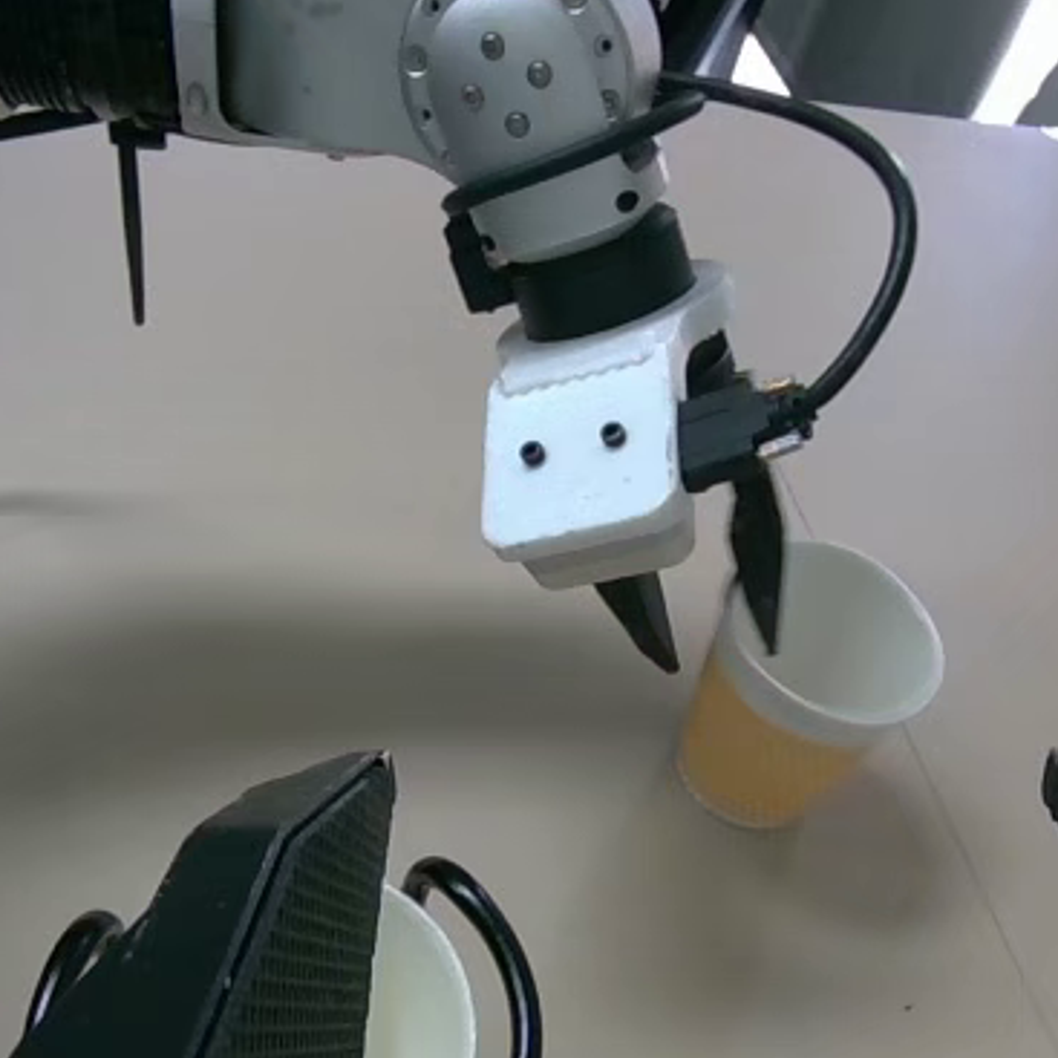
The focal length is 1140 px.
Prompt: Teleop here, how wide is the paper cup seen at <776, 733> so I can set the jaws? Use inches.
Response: Best guess: 2.5 in.

